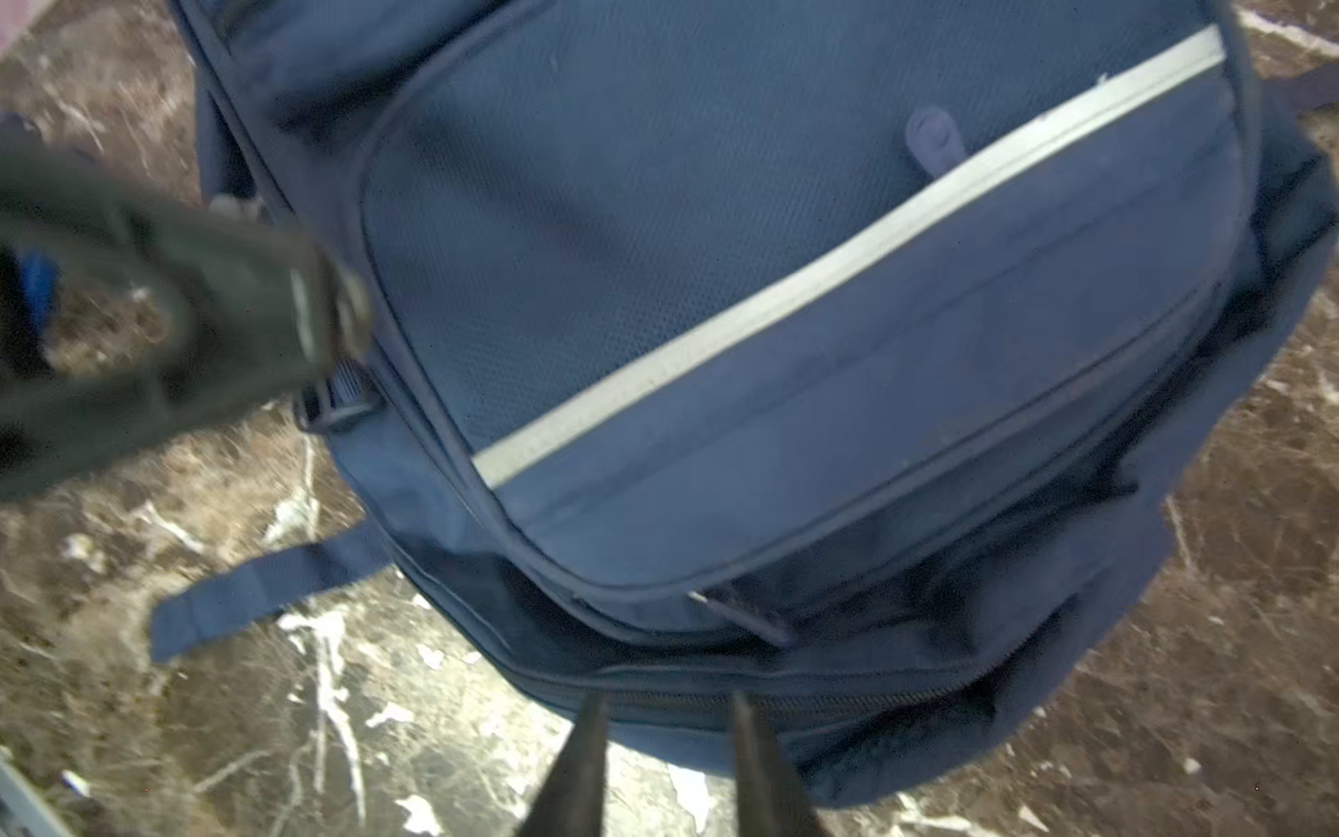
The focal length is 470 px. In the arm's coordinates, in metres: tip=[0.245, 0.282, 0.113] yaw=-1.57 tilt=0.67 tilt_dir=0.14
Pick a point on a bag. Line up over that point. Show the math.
Bag: pixel (839, 291)
Where the gripper would land: (676, 637)
Error right in the image ≈ 0.044 m
Error up in the image ≈ 0.084 m
Image right, in the arm's axes = (cos(yaw), sin(yaw)) = (cos(-1.57), sin(-1.57)) = (0.001, -1.000)
Image up, in the arm's axes = (-sin(yaw), cos(yaw)) = (1.000, 0.001)
Move = error right × image right + error up × image up = 0.044 × (0.001, -1.000) + 0.084 × (1.000, 0.001) = (0.084, -0.044) m
Goal = tip + move = (0.245, 0.282) + (0.084, -0.044) = (0.329, 0.238) m
Length of the move = √(0.084² + (-0.044)²) = 0.095 m
Lined up already (within 0.02 m)? 0.095 ≥ 0.02, so no
